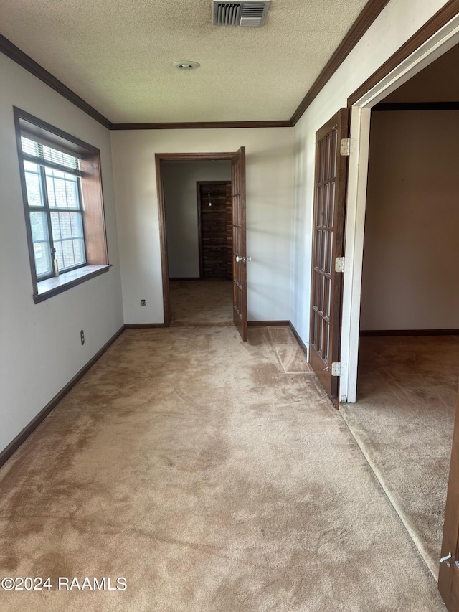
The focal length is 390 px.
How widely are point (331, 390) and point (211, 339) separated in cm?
193

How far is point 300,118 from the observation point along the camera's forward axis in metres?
4.14

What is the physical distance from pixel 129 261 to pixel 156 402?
7.76ft

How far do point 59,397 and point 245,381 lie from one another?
1.50 m

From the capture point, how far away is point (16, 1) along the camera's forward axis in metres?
1.96

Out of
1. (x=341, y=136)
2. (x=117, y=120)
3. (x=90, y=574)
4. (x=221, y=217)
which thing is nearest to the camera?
(x=90, y=574)

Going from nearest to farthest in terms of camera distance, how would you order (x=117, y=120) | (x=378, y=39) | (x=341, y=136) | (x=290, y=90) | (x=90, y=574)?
(x=90, y=574) < (x=378, y=39) < (x=341, y=136) < (x=290, y=90) < (x=117, y=120)

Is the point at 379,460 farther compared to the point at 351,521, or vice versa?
the point at 379,460

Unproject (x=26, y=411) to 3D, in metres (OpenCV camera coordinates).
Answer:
(-1.34, 0.70, 2.58)

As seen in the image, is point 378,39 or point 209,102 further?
point 209,102

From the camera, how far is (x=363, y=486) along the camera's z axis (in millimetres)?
2049

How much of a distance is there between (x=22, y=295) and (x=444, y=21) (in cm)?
263

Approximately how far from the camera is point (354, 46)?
7.94 feet

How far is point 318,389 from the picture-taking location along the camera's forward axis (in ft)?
10.5

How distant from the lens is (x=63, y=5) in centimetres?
202

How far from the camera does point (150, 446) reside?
244 centimetres

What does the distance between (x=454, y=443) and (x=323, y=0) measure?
2175mm

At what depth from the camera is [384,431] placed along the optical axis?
2.54 metres

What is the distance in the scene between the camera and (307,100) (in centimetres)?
364

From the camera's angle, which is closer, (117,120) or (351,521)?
(351,521)

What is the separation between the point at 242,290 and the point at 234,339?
62cm

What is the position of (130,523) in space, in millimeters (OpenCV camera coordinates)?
(-463, 1020, 1833)

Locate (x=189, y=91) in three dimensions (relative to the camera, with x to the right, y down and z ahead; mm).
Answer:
(-346, -1864, 3395)
